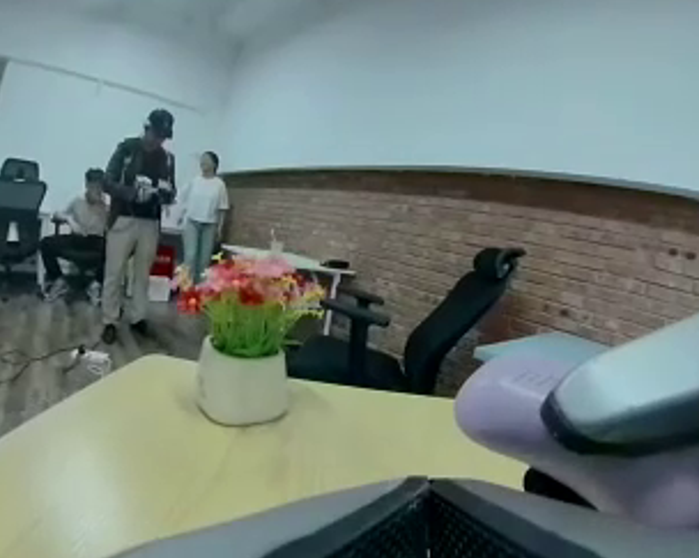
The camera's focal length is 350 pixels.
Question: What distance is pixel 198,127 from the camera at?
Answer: about 3.998 m

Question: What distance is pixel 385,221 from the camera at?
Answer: about 2.175 m

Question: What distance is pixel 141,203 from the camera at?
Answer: about 2.289 m

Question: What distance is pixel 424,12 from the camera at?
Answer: about 1.906 m

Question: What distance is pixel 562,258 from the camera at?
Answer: about 1.346 m

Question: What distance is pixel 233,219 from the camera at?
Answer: about 3.858 m

